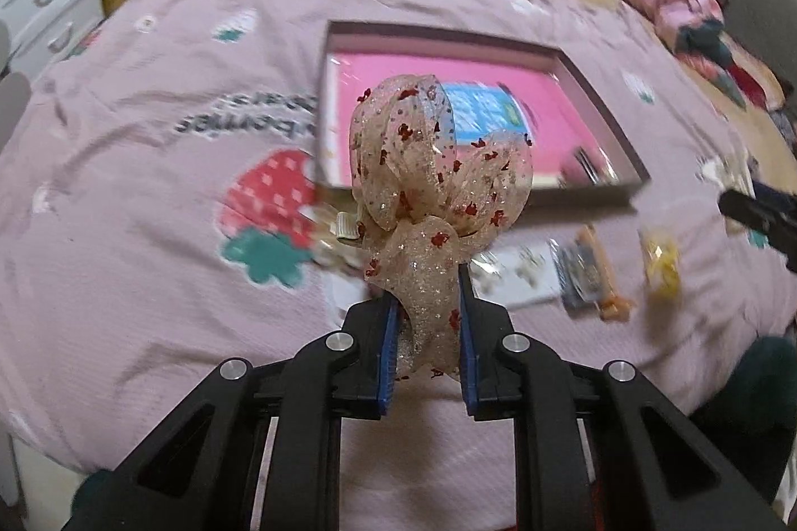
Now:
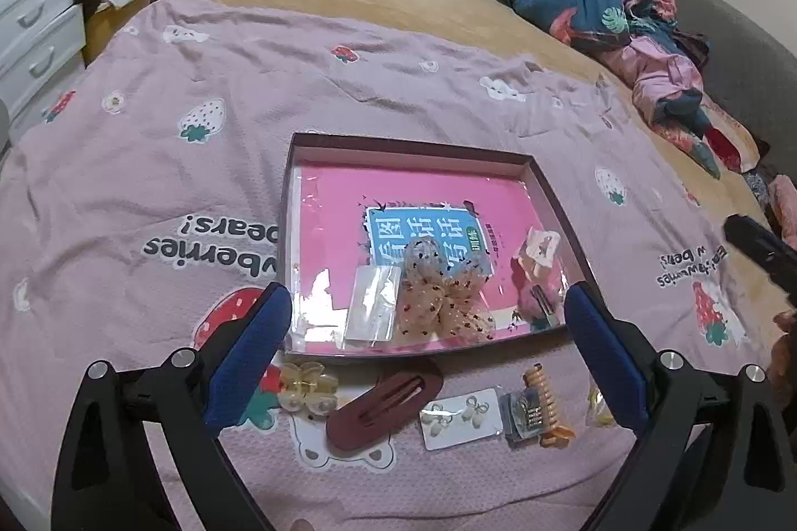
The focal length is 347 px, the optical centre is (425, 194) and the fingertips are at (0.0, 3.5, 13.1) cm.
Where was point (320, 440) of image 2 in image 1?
[355, 297]
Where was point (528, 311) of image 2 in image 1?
[573, 177]
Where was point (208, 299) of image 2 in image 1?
[242, 162]
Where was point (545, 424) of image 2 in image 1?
[605, 289]
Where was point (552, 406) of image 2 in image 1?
[609, 268]
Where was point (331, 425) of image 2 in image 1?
[367, 279]
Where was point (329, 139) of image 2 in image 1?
[366, 26]
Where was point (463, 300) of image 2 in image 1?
[506, 156]
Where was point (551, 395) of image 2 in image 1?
[607, 258]
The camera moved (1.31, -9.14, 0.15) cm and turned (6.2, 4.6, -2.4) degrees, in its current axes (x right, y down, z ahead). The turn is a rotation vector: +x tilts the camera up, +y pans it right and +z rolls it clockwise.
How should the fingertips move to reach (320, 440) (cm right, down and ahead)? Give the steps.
Same point in image 1: (355, 297)
Lens distortion: too large to triangulate
Estimated depth ≈ 19.3 cm
Right of the camera ≈ -7.5 cm
Down from the camera ≈ 17.5 cm
From the fingertips = (right, down, depth) − fingertips = (-7.5, 17.5, 19.3) − (0.0, 3.5, 13.1) = (-7.5, 14.0, 6.2) cm
Between the fingers? no
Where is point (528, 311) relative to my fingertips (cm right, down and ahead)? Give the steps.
Same point in image 1: (573, 177)
Lens distortion: too large to triangulate
Estimated depth ≈ 31.2 cm
Right of the camera ≈ 10.0 cm
Down from the camera ≈ 11.3 cm
From the fingertips = (right, down, depth) − fingertips = (10.0, 11.3, 31.2) − (0.0, 3.5, 13.1) = (10.0, 7.8, 18.1) cm
Between the fingers? no
